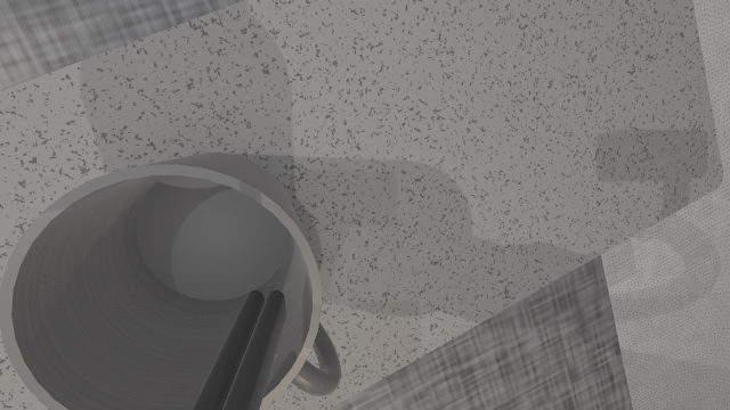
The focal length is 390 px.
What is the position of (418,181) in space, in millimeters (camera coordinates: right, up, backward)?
(34, 15, -249)

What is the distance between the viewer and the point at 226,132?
0.22 m

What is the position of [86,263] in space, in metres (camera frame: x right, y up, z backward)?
(-0.108, -0.023, -0.150)

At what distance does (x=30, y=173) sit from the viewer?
7.74 inches

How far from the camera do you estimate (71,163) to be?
0.657 feet

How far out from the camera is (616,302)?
1.24 meters

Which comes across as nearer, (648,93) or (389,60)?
(389,60)

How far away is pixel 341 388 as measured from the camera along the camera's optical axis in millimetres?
259

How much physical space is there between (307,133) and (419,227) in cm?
9.3

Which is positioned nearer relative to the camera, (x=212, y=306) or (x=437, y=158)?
(x=212, y=306)

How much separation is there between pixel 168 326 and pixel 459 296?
18.1cm

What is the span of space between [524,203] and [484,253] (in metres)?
0.04

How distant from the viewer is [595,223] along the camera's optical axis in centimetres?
28.9

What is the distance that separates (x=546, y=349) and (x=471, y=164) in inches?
6.31

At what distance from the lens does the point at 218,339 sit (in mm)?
181

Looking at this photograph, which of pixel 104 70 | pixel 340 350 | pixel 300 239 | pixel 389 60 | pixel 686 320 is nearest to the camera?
pixel 300 239

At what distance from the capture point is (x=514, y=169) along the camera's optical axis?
0.27 metres
